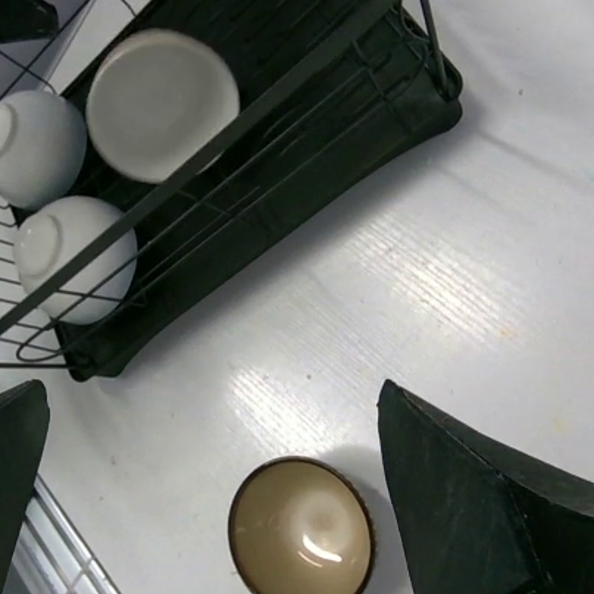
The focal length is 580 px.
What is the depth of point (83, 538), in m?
0.579
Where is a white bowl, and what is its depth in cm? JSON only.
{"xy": [31, 143], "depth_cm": 53.0}
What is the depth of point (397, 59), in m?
0.451
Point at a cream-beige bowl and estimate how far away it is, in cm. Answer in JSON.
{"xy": [302, 537], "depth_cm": 45.4}
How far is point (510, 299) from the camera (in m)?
0.413
